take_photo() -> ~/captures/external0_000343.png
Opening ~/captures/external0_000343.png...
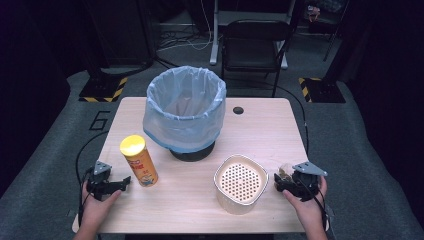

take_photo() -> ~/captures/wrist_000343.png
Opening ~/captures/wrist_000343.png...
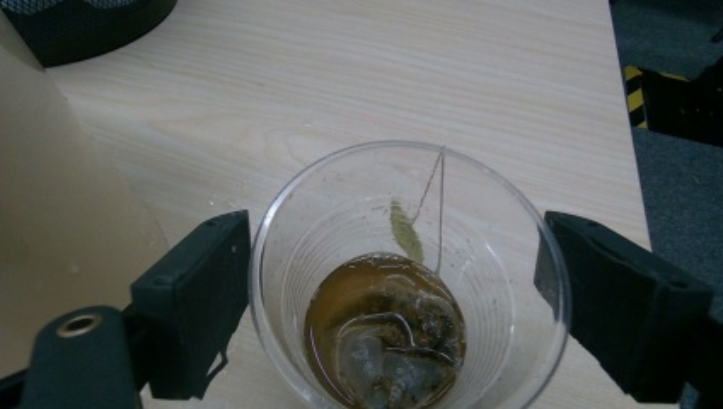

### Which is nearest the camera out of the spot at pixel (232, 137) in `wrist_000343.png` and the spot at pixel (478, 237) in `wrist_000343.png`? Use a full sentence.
Of the spot at pixel (232, 137) in `wrist_000343.png` and the spot at pixel (478, 237) in `wrist_000343.png`, the lower depth value goes to the spot at pixel (478, 237) in `wrist_000343.png`.

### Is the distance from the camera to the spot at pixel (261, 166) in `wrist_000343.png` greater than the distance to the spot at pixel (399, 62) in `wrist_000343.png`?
No

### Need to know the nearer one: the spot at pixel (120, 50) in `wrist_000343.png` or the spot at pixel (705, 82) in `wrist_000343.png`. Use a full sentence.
Looking at the spot at pixel (120, 50) in `wrist_000343.png` and the spot at pixel (705, 82) in `wrist_000343.png`, the camera sits closer to the spot at pixel (120, 50) in `wrist_000343.png`.

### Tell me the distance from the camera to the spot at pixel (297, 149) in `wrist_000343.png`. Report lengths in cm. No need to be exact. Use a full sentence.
The z-distance from the camera to the spot at pixel (297, 149) in `wrist_000343.png` is 23 cm.

